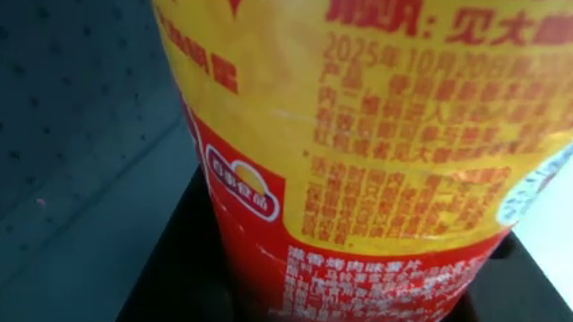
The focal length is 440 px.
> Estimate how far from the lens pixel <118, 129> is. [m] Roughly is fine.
0.35 m.
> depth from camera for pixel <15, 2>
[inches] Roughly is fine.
9 in.
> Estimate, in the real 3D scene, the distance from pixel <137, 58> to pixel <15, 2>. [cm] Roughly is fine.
11 cm.
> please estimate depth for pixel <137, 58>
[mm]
335 mm.
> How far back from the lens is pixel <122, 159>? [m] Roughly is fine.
0.37 m.
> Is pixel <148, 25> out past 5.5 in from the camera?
Yes.
